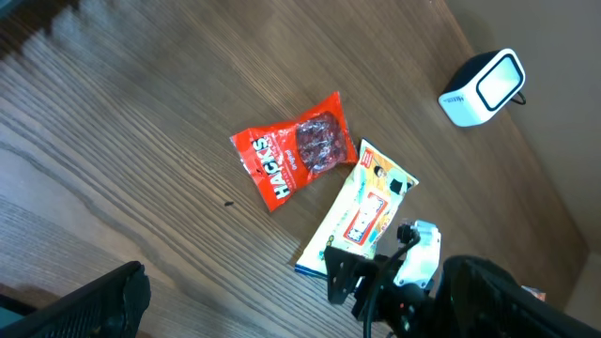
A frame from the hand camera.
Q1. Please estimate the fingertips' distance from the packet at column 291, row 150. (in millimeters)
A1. 321

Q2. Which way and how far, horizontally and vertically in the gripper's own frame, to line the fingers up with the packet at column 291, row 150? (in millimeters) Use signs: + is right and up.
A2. -14, -85

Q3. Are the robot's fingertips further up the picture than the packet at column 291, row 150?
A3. no

